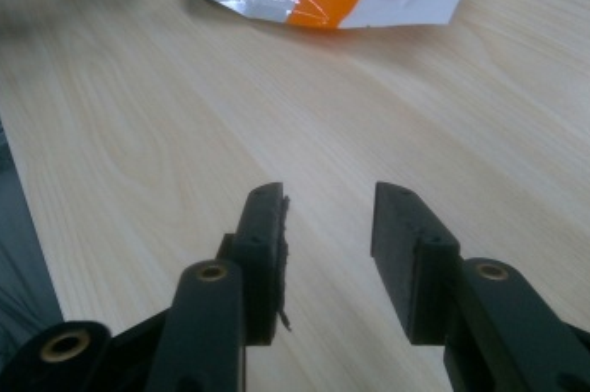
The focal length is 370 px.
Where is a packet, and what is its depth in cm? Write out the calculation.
Pixel: (311, 4)
Endpoints: (225, 5), (456, 5)
Span in pixels = 456 − 225 = 231 px
Physical span ≈ 14.2 cm
Depth = focal length × physical span ÷ span in pixels = 370 × 14.2 ÷ 231 = 22.7 cm
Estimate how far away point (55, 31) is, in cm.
28.1
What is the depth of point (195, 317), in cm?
5.8
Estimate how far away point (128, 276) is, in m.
0.163
